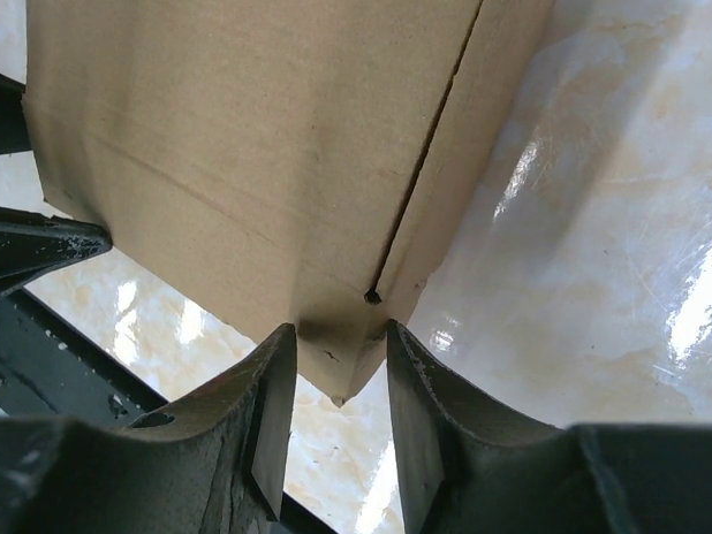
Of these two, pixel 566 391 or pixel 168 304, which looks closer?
pixel 566 391

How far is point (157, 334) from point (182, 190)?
5.62 inches

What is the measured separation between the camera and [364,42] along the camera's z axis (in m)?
0.111

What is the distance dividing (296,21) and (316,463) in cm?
19.7

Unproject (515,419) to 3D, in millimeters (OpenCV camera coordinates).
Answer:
(27, 26, 75)

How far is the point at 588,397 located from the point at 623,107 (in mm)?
95

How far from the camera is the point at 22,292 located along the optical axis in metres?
0.344

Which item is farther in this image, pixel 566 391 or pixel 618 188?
pixel 566 391

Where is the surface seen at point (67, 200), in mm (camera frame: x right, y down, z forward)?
(-132, -30, 203)

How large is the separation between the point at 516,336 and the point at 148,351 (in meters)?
0.221

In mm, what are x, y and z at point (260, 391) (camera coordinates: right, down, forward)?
(-19, 25, 92)

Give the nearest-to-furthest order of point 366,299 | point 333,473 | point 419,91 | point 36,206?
point 419,91
point 366,299
point 333,473
point 36,206

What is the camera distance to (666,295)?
0.452 ft

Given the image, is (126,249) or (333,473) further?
(333,473)

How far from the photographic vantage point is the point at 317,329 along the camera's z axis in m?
0.144

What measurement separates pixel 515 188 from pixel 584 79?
38 millimetres

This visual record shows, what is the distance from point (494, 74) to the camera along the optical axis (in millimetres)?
113

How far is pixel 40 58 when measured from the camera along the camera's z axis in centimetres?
17.9

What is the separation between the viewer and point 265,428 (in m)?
0.090

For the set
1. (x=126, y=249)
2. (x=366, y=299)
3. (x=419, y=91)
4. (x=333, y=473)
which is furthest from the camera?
(x=333, y=473)

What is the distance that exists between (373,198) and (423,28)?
42 mm

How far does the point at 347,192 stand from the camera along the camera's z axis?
123 millimetres

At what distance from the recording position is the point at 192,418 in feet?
0.239
